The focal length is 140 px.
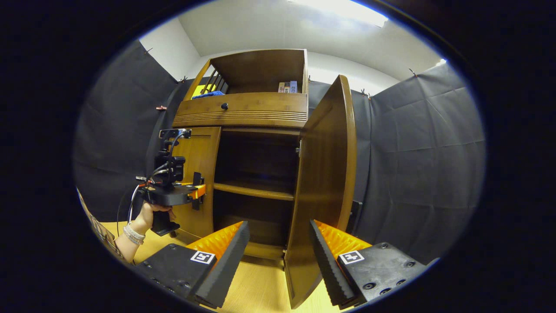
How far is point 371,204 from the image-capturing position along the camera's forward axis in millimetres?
834

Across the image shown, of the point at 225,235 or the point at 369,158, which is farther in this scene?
the point at 369,158

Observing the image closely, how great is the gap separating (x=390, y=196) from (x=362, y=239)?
18.35 inches

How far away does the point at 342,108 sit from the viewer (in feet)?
0.429

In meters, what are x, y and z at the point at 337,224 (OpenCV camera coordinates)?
(0.057, 0.071, 0.112)

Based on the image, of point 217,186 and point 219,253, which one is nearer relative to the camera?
point 219,253

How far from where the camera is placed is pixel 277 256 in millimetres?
402

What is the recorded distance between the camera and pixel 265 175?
765 mm

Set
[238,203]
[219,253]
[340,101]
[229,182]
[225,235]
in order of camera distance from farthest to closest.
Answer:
1. [238,203]
2. [229,182]
3. [340,101]
4. [225,235]
5. [219,253]

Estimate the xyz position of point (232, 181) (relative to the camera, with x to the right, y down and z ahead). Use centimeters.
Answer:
(-20.6, 10.8, 59.0)

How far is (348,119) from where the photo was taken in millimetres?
122

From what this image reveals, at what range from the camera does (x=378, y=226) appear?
2.291 feet

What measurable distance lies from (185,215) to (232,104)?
527 millimetres

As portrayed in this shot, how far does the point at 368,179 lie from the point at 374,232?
0.483 m

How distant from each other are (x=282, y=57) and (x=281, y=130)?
57.5cm

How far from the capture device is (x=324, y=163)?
18.8cm

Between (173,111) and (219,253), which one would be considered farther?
(173,111)

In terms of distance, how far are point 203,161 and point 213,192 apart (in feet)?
0.420

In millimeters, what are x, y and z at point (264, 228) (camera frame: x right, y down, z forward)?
(-81, 432, 688)

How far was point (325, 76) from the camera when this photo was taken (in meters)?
1.232

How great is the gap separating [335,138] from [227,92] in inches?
40.45

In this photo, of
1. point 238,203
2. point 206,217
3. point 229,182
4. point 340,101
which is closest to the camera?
point 340,101

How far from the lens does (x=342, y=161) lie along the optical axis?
128 mm
